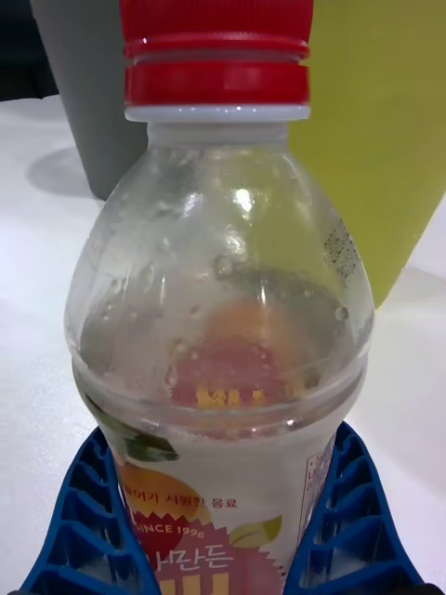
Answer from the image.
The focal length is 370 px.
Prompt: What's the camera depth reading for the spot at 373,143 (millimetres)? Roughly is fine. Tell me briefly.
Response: I'd estimate 206 mm.

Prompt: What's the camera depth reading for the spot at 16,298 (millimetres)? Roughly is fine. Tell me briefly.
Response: I'd estimate 330 mm.

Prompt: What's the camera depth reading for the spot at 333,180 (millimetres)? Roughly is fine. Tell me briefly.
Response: I'd estimate 226 mm.

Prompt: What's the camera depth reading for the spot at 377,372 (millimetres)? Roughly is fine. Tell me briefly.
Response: I'd estimate 278 mm.

